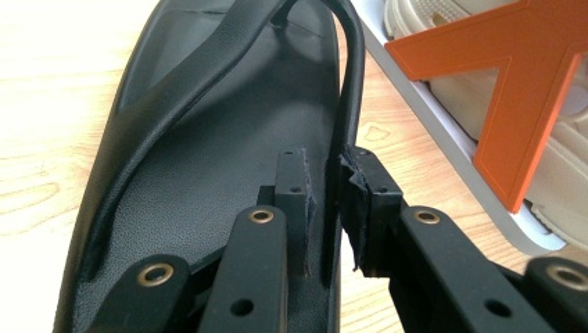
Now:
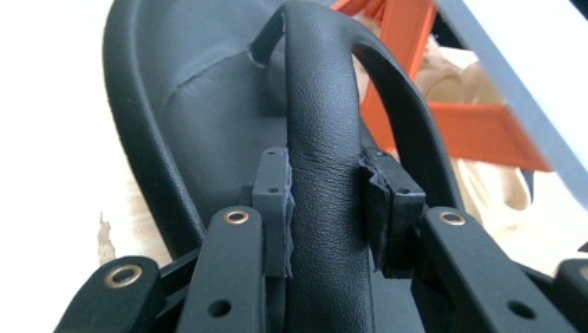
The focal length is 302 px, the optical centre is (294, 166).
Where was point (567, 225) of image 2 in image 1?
out of view
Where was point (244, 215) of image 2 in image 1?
on the gripper
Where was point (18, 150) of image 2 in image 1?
[70, 100]
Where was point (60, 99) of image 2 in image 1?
[116, 45]
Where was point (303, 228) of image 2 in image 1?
moved
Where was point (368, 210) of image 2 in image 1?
on the gripper
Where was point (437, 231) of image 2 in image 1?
on the gripper
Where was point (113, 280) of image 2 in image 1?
on the gripper
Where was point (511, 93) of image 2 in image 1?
out of view
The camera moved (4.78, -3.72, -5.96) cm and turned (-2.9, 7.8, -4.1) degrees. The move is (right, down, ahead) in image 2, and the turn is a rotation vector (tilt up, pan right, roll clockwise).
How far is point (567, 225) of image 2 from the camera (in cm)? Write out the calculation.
Match in image 1: out of view, so can't triangulate
Depth by eye ≈ 45.1 cm
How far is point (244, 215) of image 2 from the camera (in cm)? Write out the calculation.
Match in image 1: it moves with the camera, so can't triangulate
Depth by eye ≈ 7.4 cm
